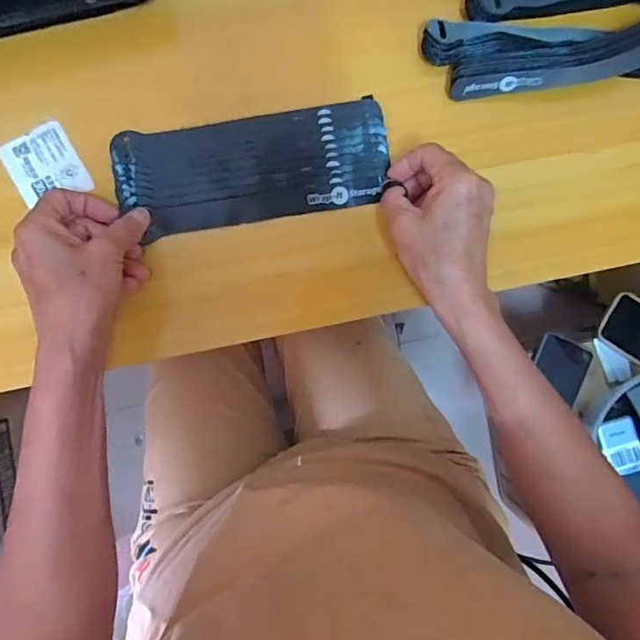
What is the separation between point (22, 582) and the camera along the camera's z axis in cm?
29.7

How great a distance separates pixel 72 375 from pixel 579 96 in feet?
1.398

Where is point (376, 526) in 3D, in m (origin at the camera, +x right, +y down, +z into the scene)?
(0.035, 0.125, 0.319)

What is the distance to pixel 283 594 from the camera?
28.5 centimetres

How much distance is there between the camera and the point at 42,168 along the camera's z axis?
38.5cm

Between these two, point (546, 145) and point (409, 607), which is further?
point (546, 145)

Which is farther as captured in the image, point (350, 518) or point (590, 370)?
point (590, 370)

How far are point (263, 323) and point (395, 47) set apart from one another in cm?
23.5

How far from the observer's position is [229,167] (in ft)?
1.236

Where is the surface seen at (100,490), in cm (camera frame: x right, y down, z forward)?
(-13.6, 10.5, 33.5)

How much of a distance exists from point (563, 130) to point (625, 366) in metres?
0.448

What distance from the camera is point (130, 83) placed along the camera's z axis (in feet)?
1.458

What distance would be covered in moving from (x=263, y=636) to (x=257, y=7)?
0.415 meters

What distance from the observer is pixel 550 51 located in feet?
1.210

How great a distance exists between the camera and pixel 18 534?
0.305m

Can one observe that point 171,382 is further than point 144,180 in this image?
Yes

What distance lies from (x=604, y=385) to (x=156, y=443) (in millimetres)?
605

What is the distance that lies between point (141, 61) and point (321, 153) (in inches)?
7.38

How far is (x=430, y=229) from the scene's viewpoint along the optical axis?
32.2 cm

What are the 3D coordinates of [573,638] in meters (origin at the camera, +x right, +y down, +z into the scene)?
(0.114, 0.142, 0.234)

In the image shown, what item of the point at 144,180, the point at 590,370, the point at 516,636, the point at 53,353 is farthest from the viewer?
the point at 590,370

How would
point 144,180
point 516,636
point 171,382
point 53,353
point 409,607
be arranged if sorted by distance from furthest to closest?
point 171,382
point 144,180
point 53,353
point 409,607
point 516,636

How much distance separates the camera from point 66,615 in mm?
307
